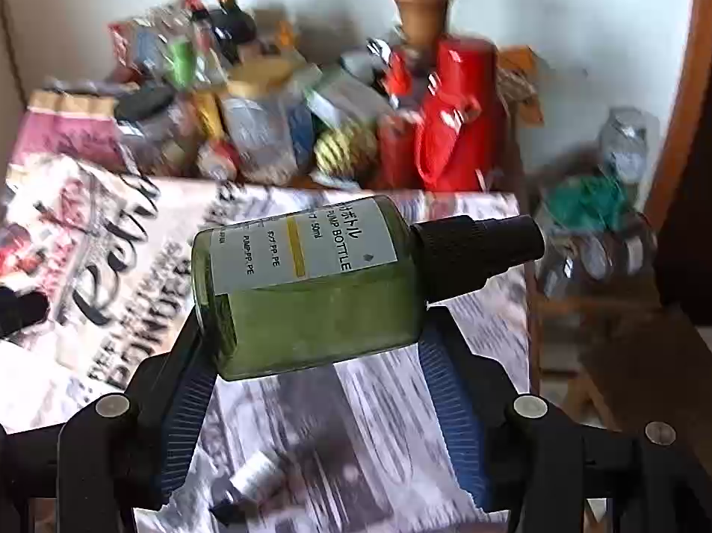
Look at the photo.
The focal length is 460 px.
If the green bottle seen at (322, 284) is towed to the left on screen, is it being pulled toward the red jug? no
Which would be harder to squeeze onto a nearly full shelf, the green bottle seen at (322, 284) or the red jug? the red jug
Counting the green bottle seen at (322, 284) and the red jug, how many lie further left in the image than the red jug: none or one? one
Should a claim that the green bottle seen at (322, 284) takes up more space than the red jug be corrected? yes
Suppose a depth sensor's output is colored so far things are bright and near things are dark. Which of the red jug or the green bottle seen at (322, 284) shows up darker? the green bottle
